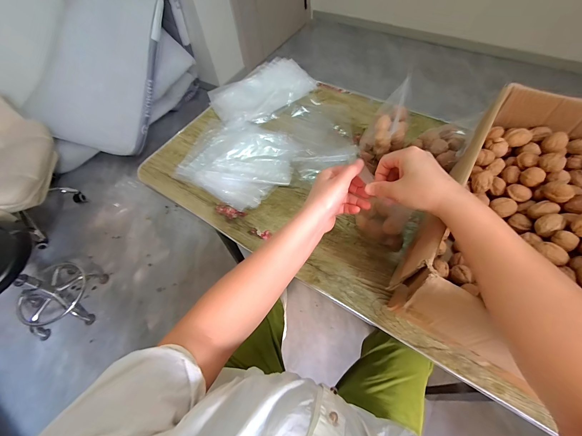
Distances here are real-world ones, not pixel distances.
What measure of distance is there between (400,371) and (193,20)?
1.97 meters

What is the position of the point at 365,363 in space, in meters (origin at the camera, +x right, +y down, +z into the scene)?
(0.162, 0.319, 0.604)

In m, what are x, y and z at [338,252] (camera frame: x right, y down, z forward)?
(0.090, 0.067, 0.530)

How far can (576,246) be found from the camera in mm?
404

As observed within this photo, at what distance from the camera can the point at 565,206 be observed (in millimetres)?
431

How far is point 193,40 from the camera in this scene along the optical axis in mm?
1700

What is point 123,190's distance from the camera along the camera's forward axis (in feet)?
5.20

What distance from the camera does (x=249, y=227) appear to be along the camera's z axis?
0.58 metres

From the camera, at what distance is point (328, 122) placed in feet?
2.38

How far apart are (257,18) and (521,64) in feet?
6.08

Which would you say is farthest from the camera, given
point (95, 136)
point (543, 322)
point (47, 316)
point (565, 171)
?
point (95, 136)

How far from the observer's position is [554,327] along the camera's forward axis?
232 millimetres

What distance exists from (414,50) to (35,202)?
8.828 ft

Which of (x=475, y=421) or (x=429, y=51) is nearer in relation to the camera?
(x=475, y=421)

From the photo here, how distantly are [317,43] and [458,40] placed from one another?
1.05 metres

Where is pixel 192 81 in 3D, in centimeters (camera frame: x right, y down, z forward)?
(-65.2, -90.1, 183.1)

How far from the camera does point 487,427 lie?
91.7cm

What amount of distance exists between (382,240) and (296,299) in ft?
2.57

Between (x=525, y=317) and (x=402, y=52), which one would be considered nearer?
(x=525, y=317)

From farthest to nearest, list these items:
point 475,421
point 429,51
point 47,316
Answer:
point 429,51 → point 47,316 → point 475,421

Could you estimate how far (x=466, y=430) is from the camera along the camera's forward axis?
0.93m

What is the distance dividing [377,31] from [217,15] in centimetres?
133.5

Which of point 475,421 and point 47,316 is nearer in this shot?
point 475,421
